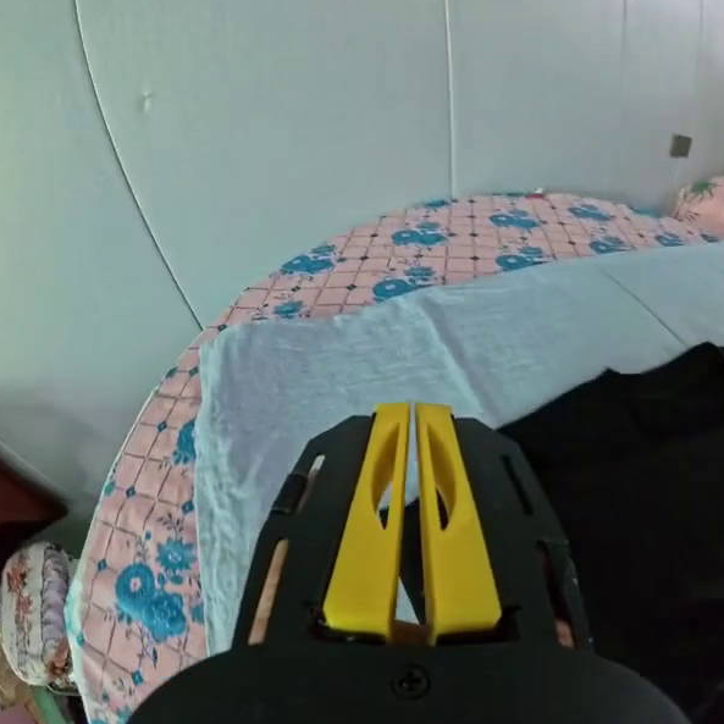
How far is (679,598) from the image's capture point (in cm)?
13.8

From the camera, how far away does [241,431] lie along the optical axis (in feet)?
1.07

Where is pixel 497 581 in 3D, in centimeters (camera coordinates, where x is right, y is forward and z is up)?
(2.7, 5.8, -4.5)

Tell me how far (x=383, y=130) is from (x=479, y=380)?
1.746ft

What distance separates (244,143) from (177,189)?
134mm

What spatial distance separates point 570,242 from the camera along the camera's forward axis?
541mm

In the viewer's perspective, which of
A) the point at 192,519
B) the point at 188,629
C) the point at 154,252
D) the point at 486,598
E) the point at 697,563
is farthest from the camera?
the point at 154,252

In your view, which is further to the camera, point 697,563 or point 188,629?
point 188,629

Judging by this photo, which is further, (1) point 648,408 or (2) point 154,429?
(2) point 154,429

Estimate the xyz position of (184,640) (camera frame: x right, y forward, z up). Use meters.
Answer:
(-0.162, 0.213, -0.226)

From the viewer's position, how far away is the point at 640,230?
0.57 meters

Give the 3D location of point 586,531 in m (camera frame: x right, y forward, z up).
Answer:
(0.162, 0.195, -0.121)

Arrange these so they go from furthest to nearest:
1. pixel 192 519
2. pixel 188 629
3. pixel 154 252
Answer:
pixel 154 252
pixel 192 519
pixel 188 629

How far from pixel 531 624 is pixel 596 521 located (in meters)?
0.22

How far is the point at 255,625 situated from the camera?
54 mm

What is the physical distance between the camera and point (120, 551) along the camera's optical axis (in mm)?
280

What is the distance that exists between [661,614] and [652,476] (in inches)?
4.60

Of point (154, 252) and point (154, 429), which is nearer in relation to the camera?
point (154, 429)

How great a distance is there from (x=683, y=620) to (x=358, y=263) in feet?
1.97

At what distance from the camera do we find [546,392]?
318mm

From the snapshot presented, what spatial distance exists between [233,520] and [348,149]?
2.052 ft

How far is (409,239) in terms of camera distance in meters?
0.60

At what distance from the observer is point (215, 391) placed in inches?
13.89
